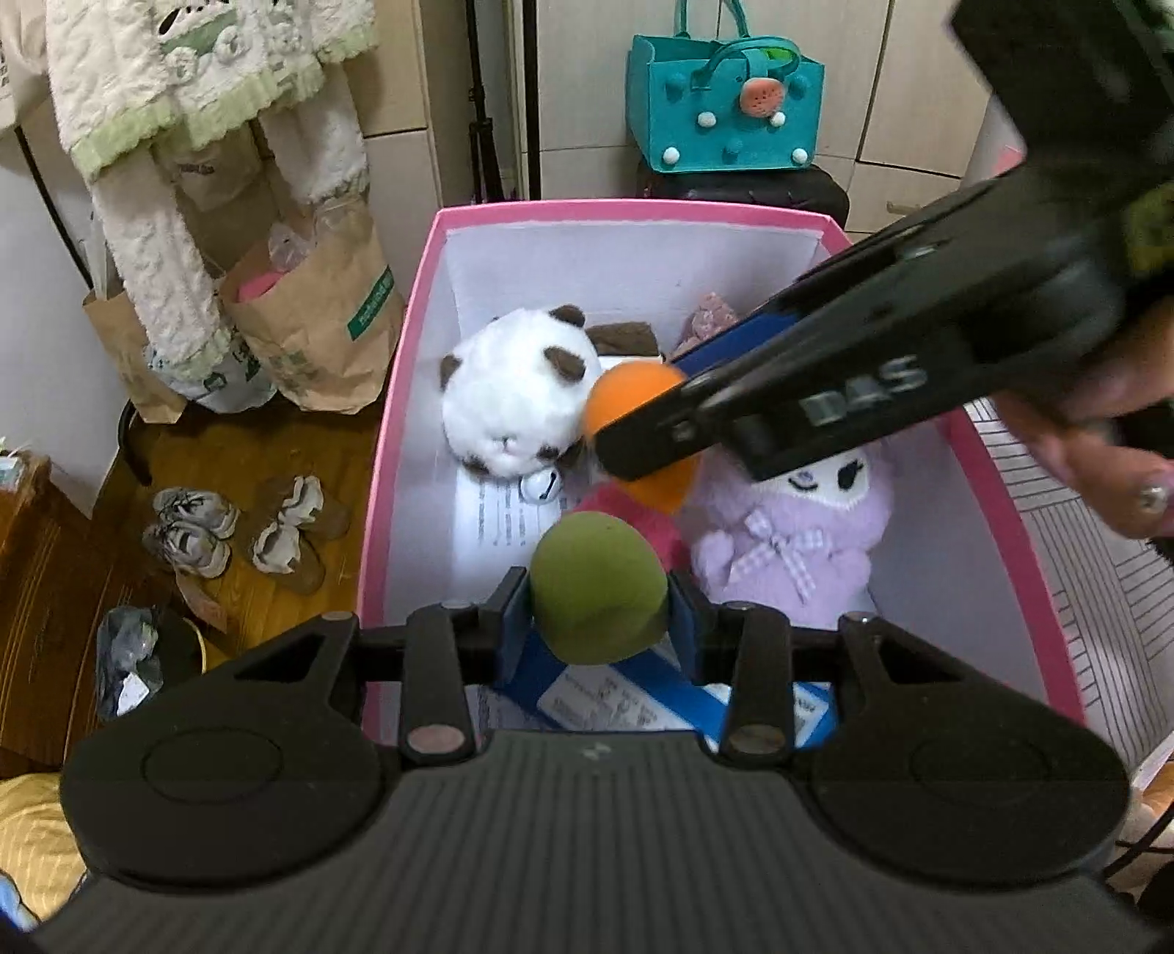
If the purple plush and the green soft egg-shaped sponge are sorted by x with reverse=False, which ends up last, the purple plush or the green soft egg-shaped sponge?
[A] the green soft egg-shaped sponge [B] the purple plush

B

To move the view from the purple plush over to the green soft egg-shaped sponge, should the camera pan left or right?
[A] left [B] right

A

